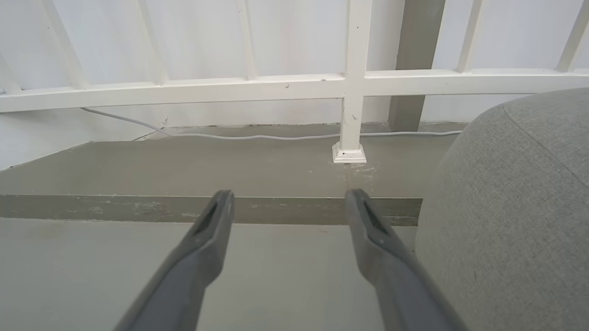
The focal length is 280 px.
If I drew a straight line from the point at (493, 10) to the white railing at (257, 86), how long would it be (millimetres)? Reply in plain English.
The real-world distance between the point at (493, 10) and the white railing at (257, 86) is approximately 594 mm.
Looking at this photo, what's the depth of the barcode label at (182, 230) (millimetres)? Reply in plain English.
I can't find the barcode label in this picture.
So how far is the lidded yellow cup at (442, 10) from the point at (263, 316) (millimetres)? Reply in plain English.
I'd need a view that shows the lidded yellow cup, and this one doesn't.
